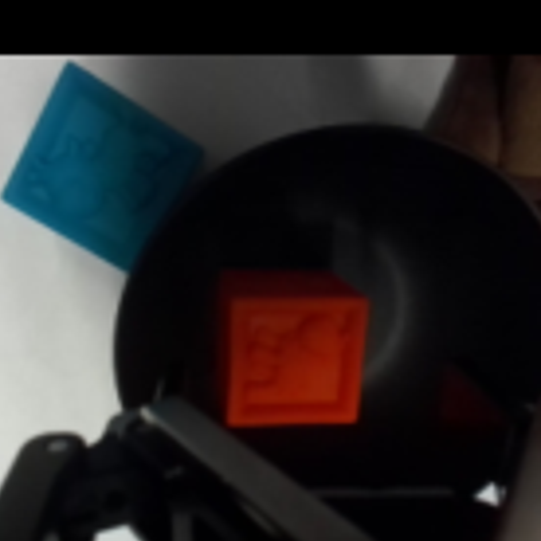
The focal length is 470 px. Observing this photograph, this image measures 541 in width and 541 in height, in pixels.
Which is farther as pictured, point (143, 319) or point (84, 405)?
point (84, 405)

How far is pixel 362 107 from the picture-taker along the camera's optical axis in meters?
0.228

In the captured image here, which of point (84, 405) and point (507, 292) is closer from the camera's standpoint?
point (507, 292)

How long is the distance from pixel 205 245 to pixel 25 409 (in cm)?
13.4

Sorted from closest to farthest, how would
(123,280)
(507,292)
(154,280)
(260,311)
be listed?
(260,311) → (154,280) → (507,292) → (123,280)

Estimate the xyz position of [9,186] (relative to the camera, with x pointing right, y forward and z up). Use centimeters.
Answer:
(-9.4, 16.5, 3.1)

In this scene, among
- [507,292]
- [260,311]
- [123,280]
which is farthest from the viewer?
[123,280]

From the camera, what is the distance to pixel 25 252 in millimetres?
222

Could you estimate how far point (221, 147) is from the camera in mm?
223

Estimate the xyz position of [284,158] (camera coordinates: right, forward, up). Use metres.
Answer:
(0.005, 0.183, 0.042)

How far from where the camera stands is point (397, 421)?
242 mm

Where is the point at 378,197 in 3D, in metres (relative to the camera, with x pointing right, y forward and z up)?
(0.047, 0.221, 0.032)

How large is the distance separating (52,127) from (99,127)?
16mm

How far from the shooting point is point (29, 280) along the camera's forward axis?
8.84 inches

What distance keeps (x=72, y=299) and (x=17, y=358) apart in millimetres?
44

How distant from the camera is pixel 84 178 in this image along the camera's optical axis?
0.554 ft

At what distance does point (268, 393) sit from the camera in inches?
6.60

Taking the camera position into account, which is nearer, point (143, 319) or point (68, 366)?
point (143, 319)

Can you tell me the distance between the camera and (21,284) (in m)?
0.224

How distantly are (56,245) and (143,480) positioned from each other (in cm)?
16.0

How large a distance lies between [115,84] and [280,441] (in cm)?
18.7

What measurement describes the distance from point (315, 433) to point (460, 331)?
87mm

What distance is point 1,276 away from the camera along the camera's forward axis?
22.2 cm
